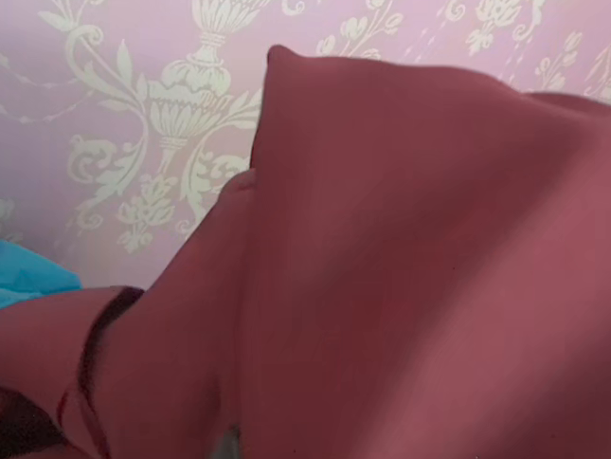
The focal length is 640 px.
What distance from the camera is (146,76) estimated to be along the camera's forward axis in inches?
19.91

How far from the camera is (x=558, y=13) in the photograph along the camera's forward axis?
664mm

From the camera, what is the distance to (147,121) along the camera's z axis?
1.769 ft

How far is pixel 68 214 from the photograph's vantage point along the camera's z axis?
573 mm

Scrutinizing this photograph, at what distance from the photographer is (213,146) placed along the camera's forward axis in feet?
1.934

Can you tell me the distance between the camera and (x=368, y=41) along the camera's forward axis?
1.906ft

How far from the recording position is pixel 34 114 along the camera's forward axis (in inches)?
19.14
